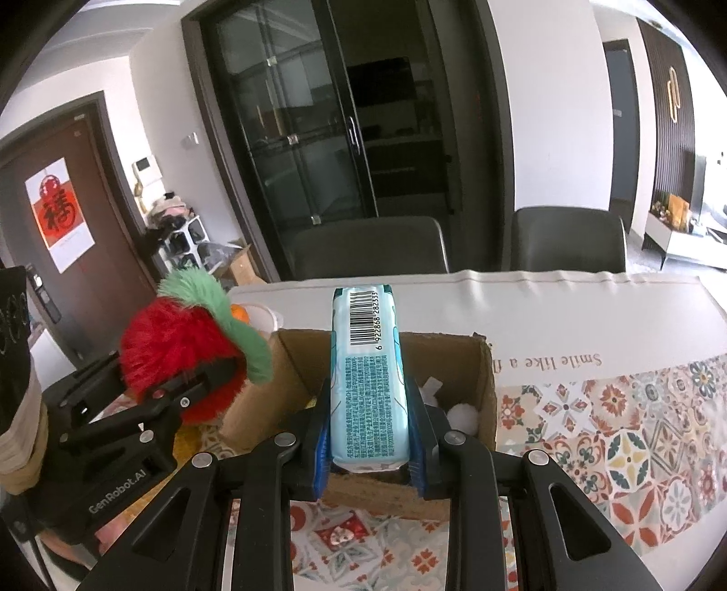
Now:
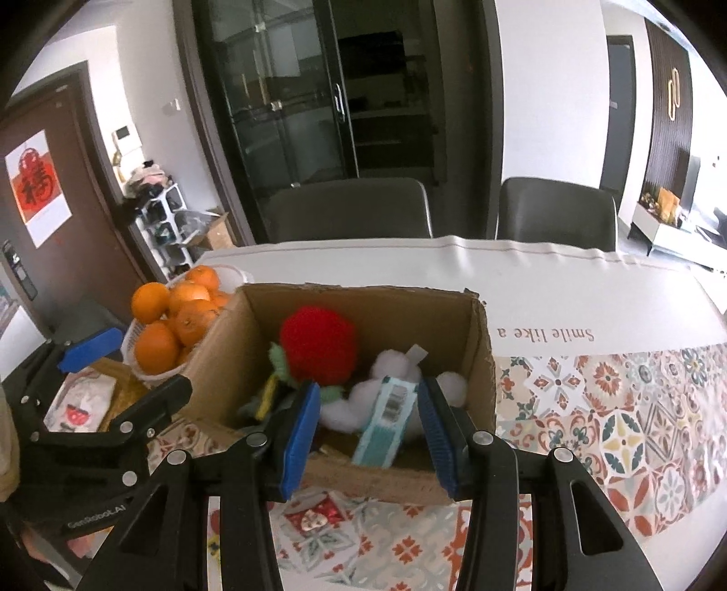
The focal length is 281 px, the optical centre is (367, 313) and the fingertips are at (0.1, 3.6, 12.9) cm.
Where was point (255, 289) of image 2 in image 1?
[289, 334]
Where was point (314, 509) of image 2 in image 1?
[342, 526]
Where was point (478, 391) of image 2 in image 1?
[486, 421]
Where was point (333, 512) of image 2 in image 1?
[359, 528]
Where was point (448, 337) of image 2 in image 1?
[461, 373]
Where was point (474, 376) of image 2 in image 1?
[484, 407]
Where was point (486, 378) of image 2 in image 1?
[491, 410]
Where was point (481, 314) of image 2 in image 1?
[488, 355]
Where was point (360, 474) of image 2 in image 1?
[382, 491]
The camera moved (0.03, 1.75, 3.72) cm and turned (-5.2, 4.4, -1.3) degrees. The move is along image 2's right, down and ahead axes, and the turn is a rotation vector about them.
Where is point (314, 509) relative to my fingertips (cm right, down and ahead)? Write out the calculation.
Match in image 1: (342, 526)
Lens distortion: too large to triangulate
Estimated depth ≈ 22.2 cm
Right of the camera ≈ -5.2 cm
Down from the camera ≈ 19.3 cm
From the fingertips = (right, down, depth) − fingertips = (-5.2, 19.3, 22.2) − (0.1, 3.6, 12.9) = (-5.3, 15.7, 9.3) cm
Between the fingers? no
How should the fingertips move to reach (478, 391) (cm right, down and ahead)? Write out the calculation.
Match in image 1: (486, 421)
Lens distortion: too large to triangulate
Estimated depth ≈ 19.0 cm
Right of the camera ≈ 8.2 cm
Down from the camera ≈ 5.8 cm
From the fingertips = (right, down, depth) − fingertips = (8.2, 5.8, 19.0) − (0.1, 3.6, 12.9) = (8.1, 2.2, 6.1) cm
Between the fingers? no
